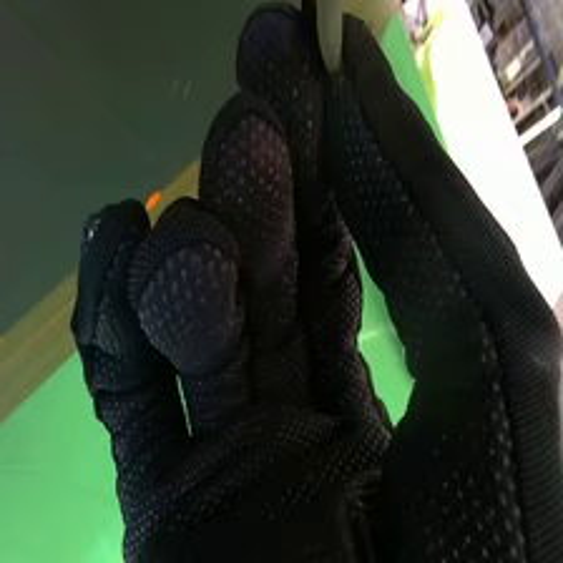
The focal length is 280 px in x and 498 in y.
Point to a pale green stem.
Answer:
(330, 33)

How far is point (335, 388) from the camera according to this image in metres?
0.097

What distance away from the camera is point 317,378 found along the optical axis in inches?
3.84

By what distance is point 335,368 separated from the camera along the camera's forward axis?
0.318 ft

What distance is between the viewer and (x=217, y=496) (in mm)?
77
